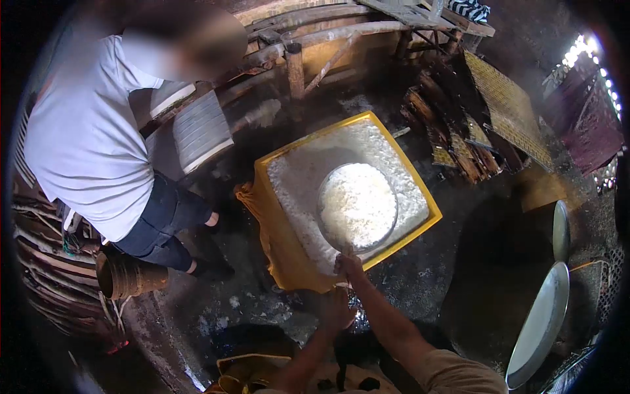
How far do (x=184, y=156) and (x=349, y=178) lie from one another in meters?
0.752

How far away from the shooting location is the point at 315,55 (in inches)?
46.33

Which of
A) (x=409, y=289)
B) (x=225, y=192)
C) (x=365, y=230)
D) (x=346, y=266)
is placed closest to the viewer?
(x=346, y=266)

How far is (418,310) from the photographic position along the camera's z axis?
111.1cm

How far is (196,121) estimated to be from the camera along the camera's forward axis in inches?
31.98

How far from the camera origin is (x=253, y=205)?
82.9cm

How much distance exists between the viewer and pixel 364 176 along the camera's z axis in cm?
65.2

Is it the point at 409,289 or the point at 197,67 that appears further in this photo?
the point at 409,289

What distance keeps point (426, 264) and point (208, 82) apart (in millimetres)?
1601

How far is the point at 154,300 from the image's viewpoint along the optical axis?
3.654ft

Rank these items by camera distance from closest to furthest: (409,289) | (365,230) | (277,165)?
(365,230) < (277,165) < (409,289)

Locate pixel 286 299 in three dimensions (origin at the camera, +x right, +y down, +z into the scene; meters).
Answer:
(-0.231, 0.648, 1.184)

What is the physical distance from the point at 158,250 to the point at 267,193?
473mm

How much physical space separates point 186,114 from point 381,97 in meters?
1.478

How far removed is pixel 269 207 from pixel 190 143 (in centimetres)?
51.1

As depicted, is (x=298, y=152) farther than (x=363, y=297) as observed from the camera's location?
Yes

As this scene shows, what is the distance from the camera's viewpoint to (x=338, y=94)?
149.6 centimetres

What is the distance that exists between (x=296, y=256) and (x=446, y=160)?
0.801 metres

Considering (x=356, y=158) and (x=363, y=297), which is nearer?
(x=363, y=297)

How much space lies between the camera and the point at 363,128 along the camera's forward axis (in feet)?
2.700

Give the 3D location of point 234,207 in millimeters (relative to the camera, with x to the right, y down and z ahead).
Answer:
(-612, 56, 1322)

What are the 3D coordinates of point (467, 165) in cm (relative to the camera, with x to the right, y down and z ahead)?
(66.0, -15.2, 73.5)

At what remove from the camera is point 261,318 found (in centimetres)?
113.1
